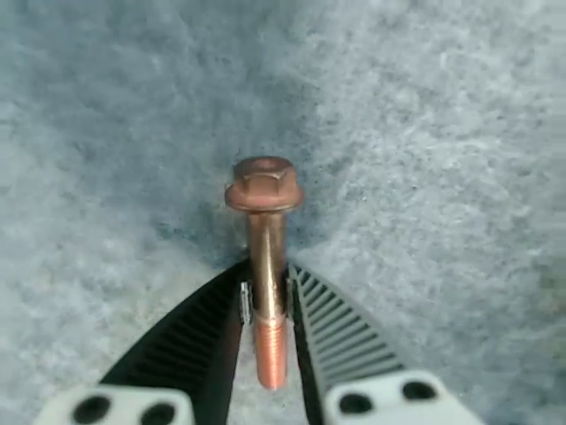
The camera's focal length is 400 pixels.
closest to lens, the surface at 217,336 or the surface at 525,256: The surface at 217,336.
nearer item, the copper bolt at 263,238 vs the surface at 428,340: The copper bolt at 263,238.
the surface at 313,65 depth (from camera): 106 mm.
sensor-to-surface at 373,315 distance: 133 mm.
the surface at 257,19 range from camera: 102 mm.
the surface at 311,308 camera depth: 104 mm.
